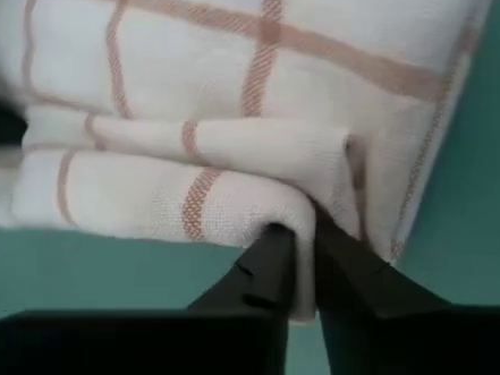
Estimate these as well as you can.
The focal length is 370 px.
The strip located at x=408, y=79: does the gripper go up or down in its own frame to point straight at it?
up
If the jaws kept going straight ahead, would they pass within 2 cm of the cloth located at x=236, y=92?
no
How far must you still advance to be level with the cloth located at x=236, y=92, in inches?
1.3 in
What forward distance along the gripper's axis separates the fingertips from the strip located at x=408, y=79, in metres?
0.009 m
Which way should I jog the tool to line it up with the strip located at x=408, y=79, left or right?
right
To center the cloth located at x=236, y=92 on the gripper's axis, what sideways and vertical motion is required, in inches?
0.8 in left; 1.5 in up
